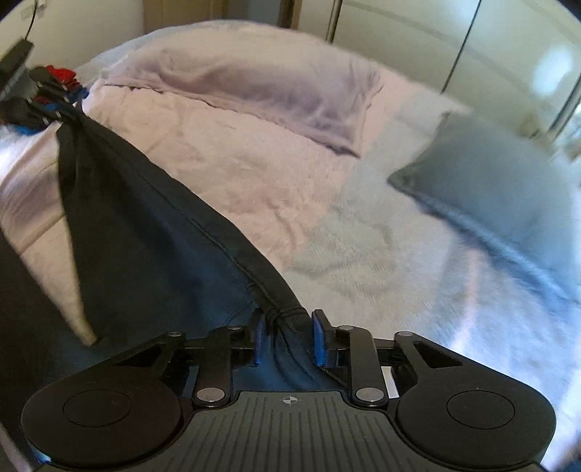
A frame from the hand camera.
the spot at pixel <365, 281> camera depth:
346 mm.
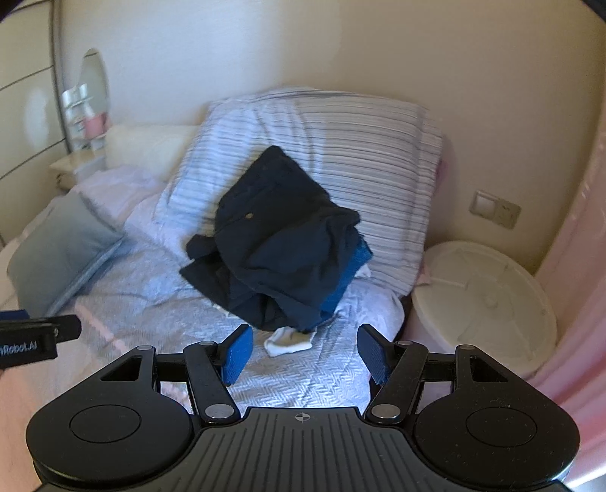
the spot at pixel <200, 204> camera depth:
739 mm.
